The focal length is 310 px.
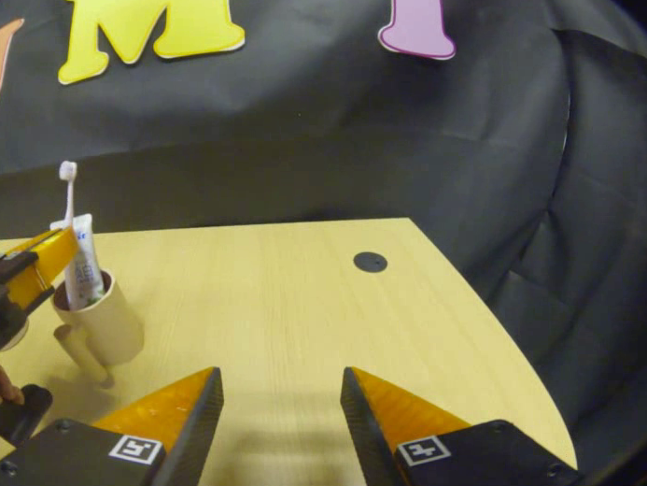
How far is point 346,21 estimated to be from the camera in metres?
0.35

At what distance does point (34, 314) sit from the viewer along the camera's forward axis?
0.28 meters

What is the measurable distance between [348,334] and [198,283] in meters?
0.23

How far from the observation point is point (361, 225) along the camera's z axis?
2.024ft

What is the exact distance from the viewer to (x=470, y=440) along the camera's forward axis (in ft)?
0.22

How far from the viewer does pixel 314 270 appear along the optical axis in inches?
18.34

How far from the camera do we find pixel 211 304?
0.38 m

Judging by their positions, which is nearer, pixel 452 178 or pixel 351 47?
pixel 351 47

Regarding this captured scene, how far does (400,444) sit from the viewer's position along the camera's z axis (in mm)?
71

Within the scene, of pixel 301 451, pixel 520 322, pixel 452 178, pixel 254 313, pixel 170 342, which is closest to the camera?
pixel 301 451

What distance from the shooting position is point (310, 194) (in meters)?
0.56

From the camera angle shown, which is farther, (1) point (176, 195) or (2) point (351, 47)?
(1) point (176, 195)

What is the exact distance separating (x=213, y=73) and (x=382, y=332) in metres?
0.49

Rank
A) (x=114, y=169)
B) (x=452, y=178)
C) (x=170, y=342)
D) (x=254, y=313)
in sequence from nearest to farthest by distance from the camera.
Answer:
(x=170, y=342), (x=254, y=313), (x=114, y=169), (x=452, y=178)

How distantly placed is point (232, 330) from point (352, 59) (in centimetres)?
48.0

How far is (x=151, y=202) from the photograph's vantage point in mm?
501

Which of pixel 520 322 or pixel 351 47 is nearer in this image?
pixel 351 47

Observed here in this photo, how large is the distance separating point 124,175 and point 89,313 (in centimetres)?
35.0

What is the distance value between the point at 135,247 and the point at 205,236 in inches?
5.55

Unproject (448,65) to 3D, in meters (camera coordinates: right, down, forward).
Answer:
(0.240, -0.357, 0.422)

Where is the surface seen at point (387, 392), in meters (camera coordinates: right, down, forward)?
(0.031, 0.074, 0.117)

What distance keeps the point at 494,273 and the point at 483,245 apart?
0.13 meters

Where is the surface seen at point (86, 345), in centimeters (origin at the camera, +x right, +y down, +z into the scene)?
(-24.4, 12.4, 22.6)
